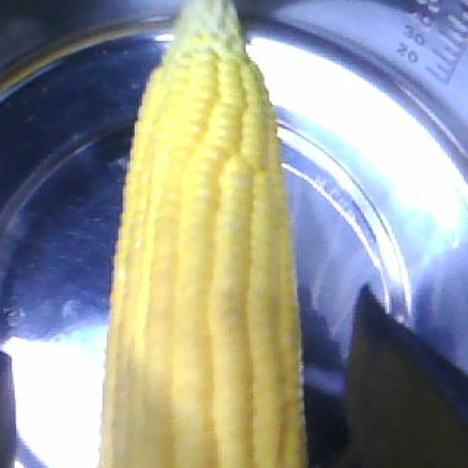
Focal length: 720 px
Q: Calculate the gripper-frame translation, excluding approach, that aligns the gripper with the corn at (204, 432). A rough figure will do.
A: right: 0cm, down: 2cm
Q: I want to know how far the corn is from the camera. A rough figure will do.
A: 14cm
